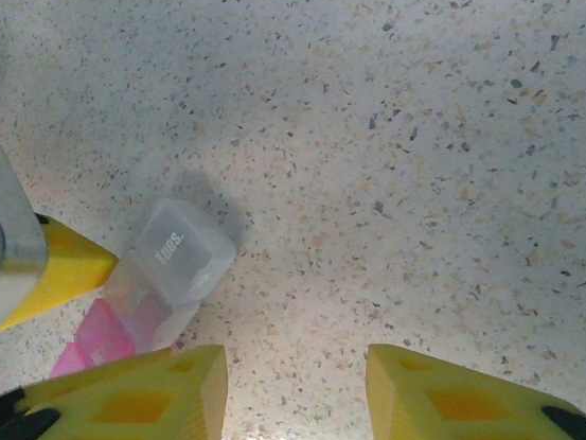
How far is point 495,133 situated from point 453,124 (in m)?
0.014

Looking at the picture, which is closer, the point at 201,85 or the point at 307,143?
the point at 307,143

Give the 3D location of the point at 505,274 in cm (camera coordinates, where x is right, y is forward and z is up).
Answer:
(6.6, 12.8, -1.7)

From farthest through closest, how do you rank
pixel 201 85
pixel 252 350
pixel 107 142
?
pixel 107 142
pixel 201 85
pixel 252 350

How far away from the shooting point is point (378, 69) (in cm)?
15.3

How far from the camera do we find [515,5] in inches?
5.20

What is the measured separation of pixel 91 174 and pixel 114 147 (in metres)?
0.023

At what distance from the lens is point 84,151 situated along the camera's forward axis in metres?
0.237

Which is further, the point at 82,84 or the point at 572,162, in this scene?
the point at 82,84

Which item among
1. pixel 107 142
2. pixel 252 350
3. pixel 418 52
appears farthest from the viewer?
pixel 107 142

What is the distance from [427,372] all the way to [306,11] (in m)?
0.150

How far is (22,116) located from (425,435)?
0.310 meters

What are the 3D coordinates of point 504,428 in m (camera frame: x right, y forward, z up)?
(0.030, 0.058, -0.029)

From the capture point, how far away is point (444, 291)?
0.136 meters

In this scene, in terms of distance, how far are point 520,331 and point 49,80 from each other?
29.0cm

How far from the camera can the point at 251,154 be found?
178 mm

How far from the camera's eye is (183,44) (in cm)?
20.4

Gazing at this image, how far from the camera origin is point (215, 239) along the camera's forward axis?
170 millimetres

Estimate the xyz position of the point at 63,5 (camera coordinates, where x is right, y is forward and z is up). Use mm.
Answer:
(-148, 260, 138)

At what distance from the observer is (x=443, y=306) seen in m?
0.136

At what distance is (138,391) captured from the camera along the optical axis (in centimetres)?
7.1

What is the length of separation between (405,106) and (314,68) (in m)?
0.043
